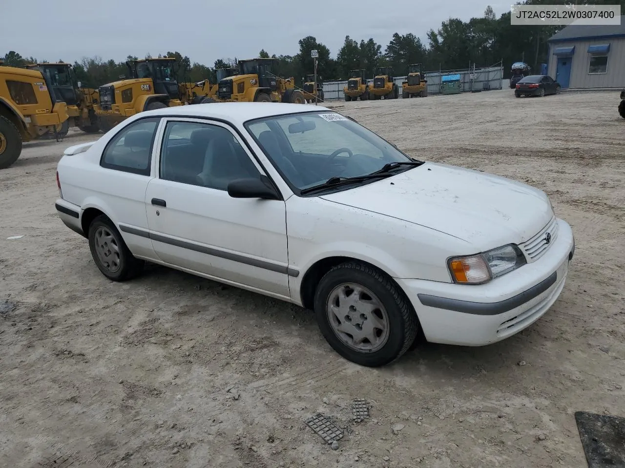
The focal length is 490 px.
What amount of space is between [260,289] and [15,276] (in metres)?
2.99

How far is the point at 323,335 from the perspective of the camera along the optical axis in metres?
3.37

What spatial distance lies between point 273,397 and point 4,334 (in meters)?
2.37

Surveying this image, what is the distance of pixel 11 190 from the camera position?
9758mm

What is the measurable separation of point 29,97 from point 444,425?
14409 mm

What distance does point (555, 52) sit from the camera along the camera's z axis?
3244 centimetres

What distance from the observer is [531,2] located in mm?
78125

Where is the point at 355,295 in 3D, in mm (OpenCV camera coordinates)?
(264, 381, 3051)

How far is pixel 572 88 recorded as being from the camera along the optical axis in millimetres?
31922

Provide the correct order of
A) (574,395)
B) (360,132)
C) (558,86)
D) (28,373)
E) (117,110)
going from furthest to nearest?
(558,86) → (117,110) → (360,132) → (28,373) → (574,395)

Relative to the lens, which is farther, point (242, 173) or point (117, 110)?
point (117, 110)

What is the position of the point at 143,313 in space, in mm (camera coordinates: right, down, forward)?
(-1398, 656, 4086)

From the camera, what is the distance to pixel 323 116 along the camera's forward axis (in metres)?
4.23

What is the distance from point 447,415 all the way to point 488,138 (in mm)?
11103

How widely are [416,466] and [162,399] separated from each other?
1.53 m

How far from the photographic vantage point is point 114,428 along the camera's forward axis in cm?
274

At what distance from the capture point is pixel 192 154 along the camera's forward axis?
153 inches

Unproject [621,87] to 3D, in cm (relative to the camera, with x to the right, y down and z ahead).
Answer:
(1886, -897, 3014)

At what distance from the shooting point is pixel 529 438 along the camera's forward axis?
2.48 meters

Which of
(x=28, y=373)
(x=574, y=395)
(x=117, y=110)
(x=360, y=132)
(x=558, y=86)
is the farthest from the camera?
(x=558, y=86)

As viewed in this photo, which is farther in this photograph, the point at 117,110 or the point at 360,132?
the point at 117,110

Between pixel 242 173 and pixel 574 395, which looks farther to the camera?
pixel 242 173

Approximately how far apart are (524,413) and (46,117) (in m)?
14.4
